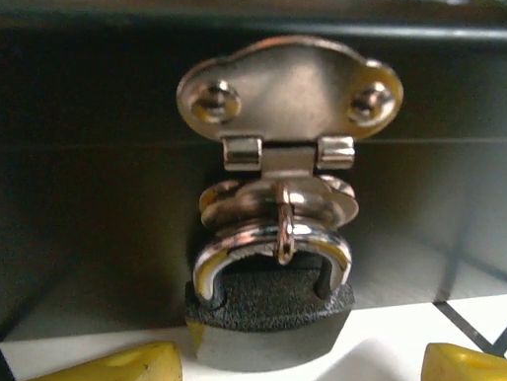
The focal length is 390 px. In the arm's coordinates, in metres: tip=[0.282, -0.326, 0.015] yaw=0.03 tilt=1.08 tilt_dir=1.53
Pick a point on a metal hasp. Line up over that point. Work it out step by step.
Metal hasp: at (289, 104)
Spot straight below the gripper: (300, 361)
Offset right in the image ≈ -0.011 m
Offset up in the image ≈ 0.015 m
Image right, in the arm's axes = (cos(yaw), sin(yaw)) = (cos(0.03), sin(0.03)) = (1.000, 0.030)
Image up, in the arm's axes = (-sin(yaw), cos(yaw)) = (-0.030, 1.000)
Move = offset right * image right + offset up * image up = -0.011 * (1.000, 0.030) + 0.015 * (-0.030, 1.000) = (-0.011, 0.015) m
Goal = tip + move = (0.282, -0.326) + (-0.011, 0.015) = (0.271, -0.311) m
Length of the move = sqrt((-0.011)^2 + 0.015^2) = 0.019 m
Lined up already (within 0.02 m)? 0.019 < 0.02, so yes
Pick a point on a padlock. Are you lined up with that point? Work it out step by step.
Padlock: at (267, 311)
Spot straight below the gripper: (300, 361)
Offset right in the image ≈ -0.010 m
Offset up in the image ≈ 0.004 m
Image right, in the arm's axes = (cos(yaw), sin(yaw)) = (cos(0.03), sin(0.03)) = (1.000, 0.030)
Image up, in the arm's axes = (-sin(yaw), cos(yaw)) = (-0.030, 1.000)
Move = offset right * image right + offset up * image up = -0.010 * (1.000, 0.030) + 0.004 * (-0.030, 1.000) = (-0.010, 0.004) m
Goal = tip + move = (0.282, -0.326) + (-0.010, 0.004) = (0.272, -0.322) m
Length of the move = sqrt((-0.010)^2 + 0.004^2) = 0.011 m
Lined up (within 0.02 m)? 0.011 < 0.02, so yes
